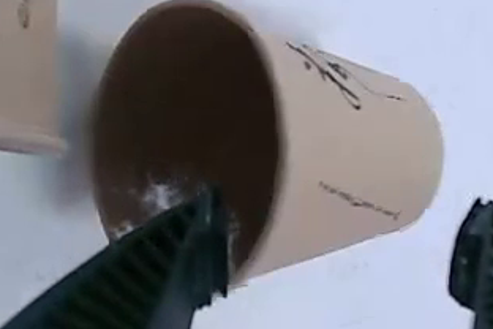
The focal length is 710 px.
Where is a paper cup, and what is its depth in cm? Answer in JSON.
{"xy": [319, 147], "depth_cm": 15.3}
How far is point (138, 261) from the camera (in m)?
0.111
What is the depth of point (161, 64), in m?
0.191
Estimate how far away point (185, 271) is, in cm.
11.4
